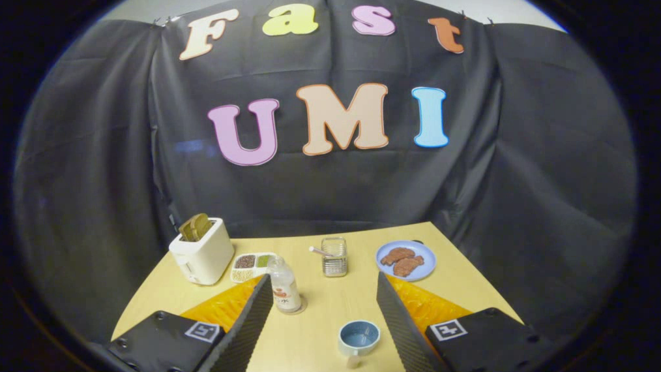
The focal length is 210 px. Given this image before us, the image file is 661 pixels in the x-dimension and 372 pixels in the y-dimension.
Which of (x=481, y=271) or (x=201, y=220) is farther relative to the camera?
(x=481, y=271)

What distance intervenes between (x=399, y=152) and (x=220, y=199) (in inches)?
32.24

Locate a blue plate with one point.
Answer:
(385, 252)

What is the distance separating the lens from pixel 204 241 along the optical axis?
0.509 meters

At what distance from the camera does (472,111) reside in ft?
2.594

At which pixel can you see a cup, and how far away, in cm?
(358, 337), 34.0 cm

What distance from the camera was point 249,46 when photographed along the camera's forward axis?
64.5 cm

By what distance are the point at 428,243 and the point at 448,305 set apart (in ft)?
2.314

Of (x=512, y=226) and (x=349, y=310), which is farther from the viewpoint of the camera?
(x=512, y=226)

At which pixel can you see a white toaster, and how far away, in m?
(203, 253), 0.487 m

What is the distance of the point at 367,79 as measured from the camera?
0.756 meters

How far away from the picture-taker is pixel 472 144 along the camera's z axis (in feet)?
2.819

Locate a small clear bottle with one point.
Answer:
(285, 286)

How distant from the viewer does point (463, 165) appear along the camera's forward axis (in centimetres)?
89.6

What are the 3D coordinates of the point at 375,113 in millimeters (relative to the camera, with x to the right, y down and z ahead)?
(182, -336, 809)

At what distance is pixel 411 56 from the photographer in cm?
71.9

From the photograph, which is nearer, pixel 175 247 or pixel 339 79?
pixel 175 247

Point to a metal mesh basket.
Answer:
(334, 257)

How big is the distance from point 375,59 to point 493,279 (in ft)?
4.511

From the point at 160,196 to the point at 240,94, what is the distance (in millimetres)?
629

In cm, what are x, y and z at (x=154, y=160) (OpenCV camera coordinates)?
(-76.8, -14.3, 69.1)

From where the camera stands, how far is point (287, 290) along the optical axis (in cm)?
40.6
